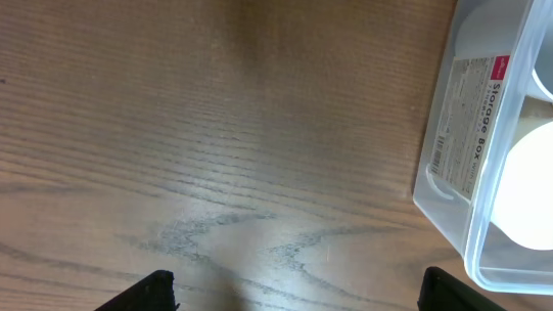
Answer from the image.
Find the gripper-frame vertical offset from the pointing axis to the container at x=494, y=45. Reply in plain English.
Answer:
Around 0.053 m up, I think.
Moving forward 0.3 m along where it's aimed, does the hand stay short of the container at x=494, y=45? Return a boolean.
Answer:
false
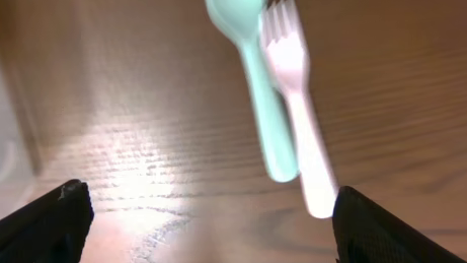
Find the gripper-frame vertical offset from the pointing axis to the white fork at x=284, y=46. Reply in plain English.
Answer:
Around 0.009 m up, I think.
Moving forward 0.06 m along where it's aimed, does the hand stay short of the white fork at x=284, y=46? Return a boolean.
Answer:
true
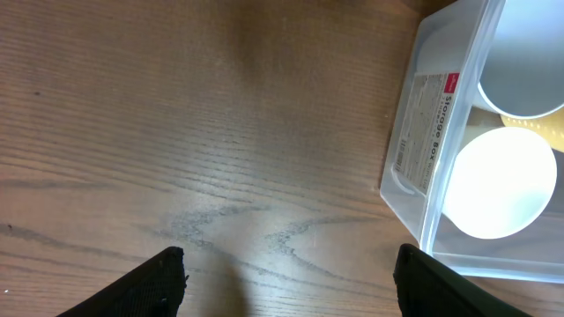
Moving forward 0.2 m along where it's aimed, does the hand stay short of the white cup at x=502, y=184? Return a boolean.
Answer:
false
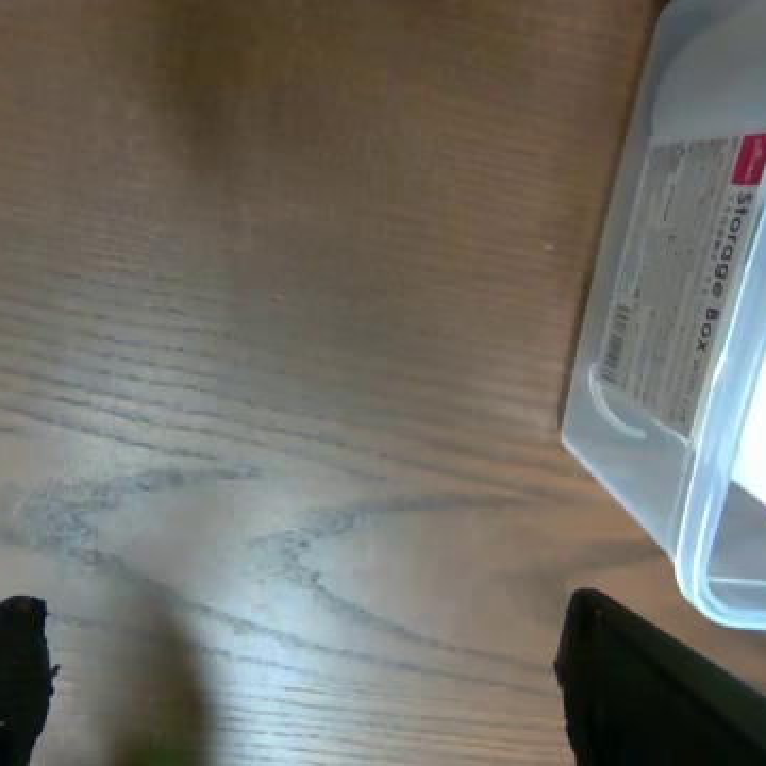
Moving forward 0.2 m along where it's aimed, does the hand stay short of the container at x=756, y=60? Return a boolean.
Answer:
false
